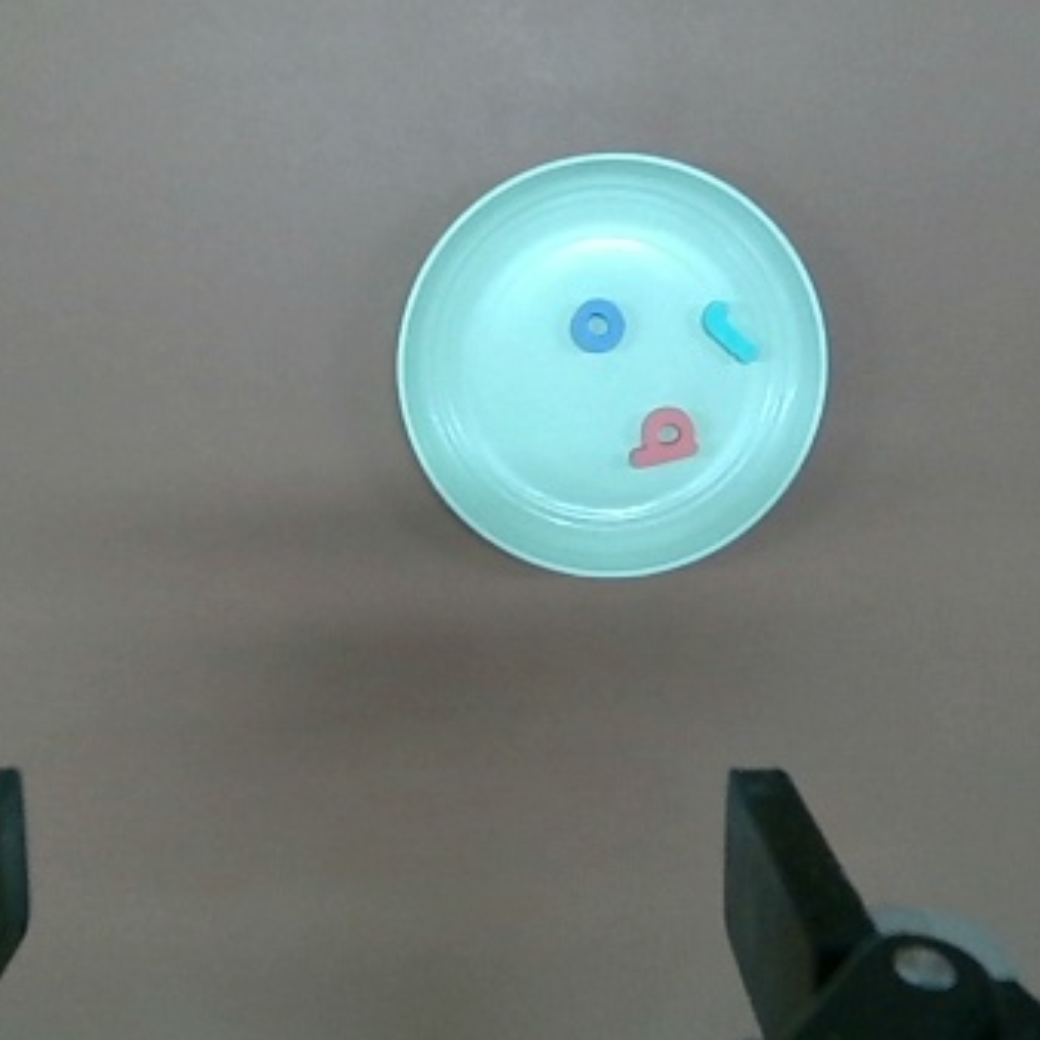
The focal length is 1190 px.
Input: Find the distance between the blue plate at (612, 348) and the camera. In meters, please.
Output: 0.565 m
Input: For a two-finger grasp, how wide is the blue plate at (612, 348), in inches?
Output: 7.7 in
